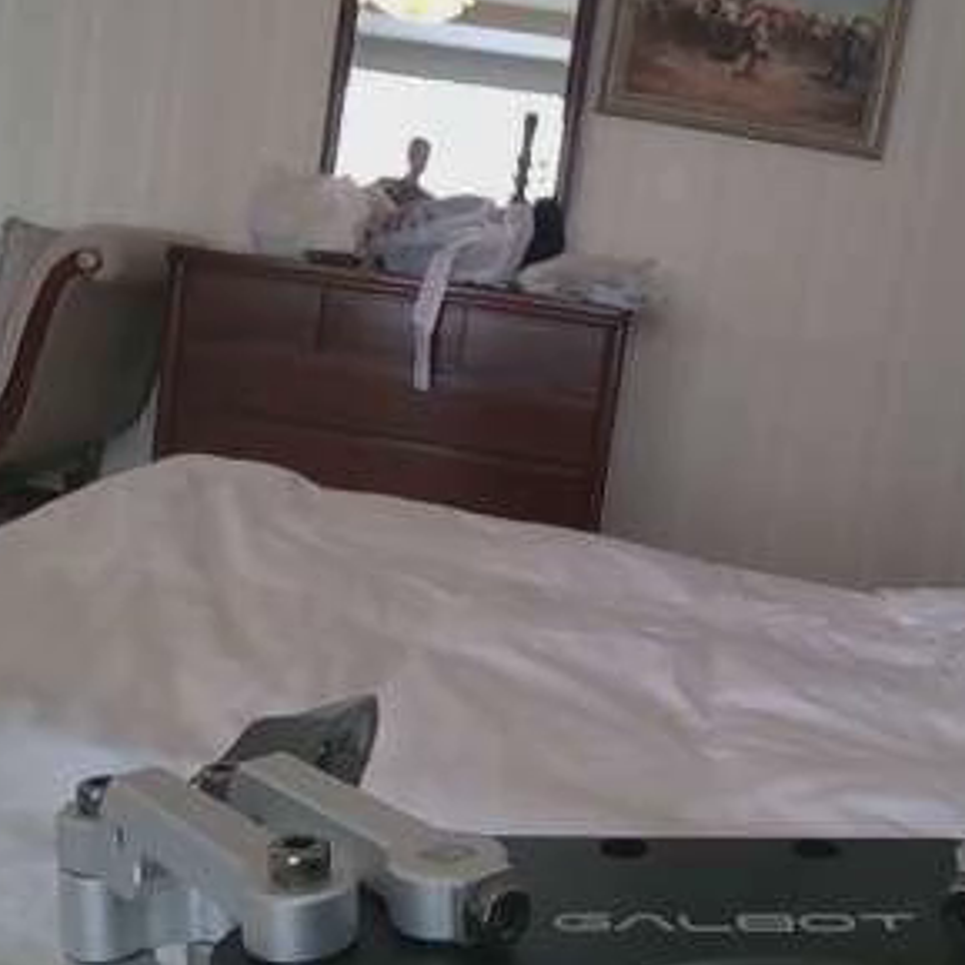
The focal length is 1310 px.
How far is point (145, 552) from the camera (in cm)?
137.4
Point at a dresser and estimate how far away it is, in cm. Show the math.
Position in the image: (288, 355)
Edges: (166, 351), (612, 420)
Span in pixels = sqrt((612 - 166)^2 + (420 - 351)^2) = 451 px
True span: about 114.5 cm
Distance = focal length * true span / span in pixels = 1310 * 114.5 / 451 = 332.6 cm
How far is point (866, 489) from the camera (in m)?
3.779
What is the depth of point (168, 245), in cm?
328.7
